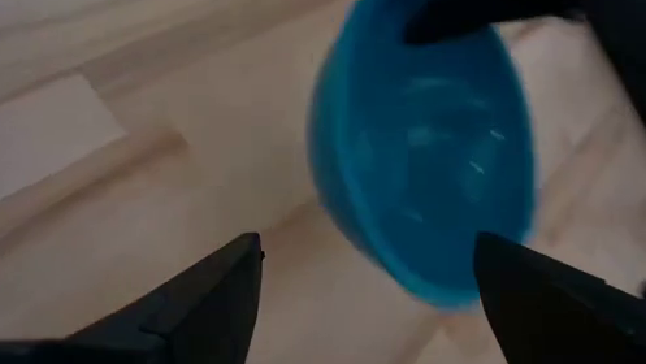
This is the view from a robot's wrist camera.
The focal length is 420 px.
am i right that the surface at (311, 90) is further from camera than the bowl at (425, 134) Yes.
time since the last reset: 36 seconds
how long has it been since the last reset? it's been 36 seconds since the last reset.
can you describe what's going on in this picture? a shiny blue bowl is tilted in view above a light wooden surface, with dark gripper parts around the edges. there's a pale rectangular patch off to the left. the picture is fairly dim and a bit blurry.
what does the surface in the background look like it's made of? it looks like it's made of wood.
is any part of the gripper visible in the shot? yes, dark parts of it are visible.
